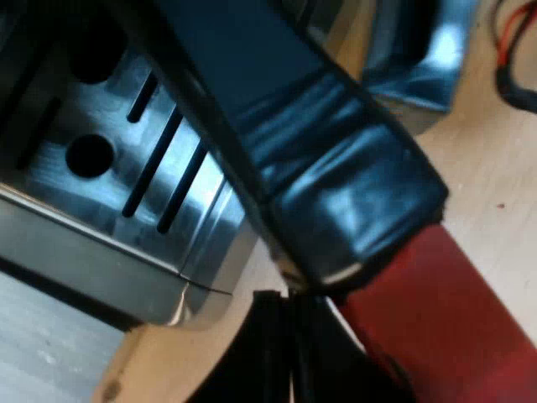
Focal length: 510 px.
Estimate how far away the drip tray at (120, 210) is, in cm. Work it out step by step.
Real span ≈ 11.2 cm
Edge pixels: (127, 44), (127, 312)
Span in the image = 312 − 44 = 268 px
Distance = focal length × real span / span in the image = 510 × 11.2 / 268 = 21.3 cm
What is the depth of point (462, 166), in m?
0.279
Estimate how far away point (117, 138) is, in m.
0.211
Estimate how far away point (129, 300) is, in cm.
20.5
